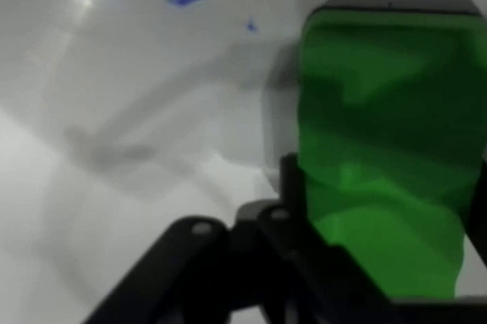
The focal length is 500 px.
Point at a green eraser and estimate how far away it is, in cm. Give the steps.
Location: (404, 70)
Edges: (298, 150), (482, 158)
Apparent size = √((482 - 298)² + (158 - 150)²) = 184 px
Real size ≈ 5.3 cm
Depth = focal length · real size / apparent size = 500 · 5.3 / 184 = 14.4 cm
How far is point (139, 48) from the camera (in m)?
0.154
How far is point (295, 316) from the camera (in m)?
0.102
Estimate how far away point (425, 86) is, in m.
0.136
